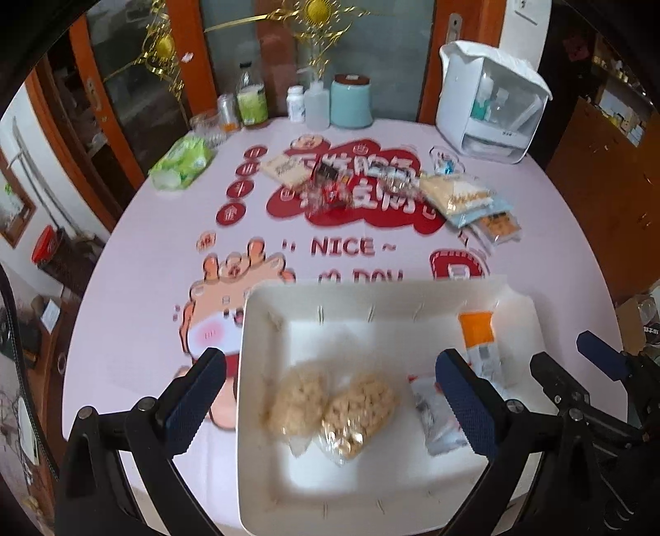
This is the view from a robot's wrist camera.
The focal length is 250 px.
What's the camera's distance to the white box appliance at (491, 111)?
about 40.5 cm
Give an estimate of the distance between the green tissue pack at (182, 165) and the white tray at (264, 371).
about 46.3 cm
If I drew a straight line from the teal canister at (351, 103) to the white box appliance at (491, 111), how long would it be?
about 34.1 cm
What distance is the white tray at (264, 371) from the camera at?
about 25.3 cm
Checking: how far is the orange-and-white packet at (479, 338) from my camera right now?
about 27.3 cm
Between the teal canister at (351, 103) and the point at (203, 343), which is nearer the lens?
the point at (203, 343)
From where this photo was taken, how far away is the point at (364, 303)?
about 27.4 cm
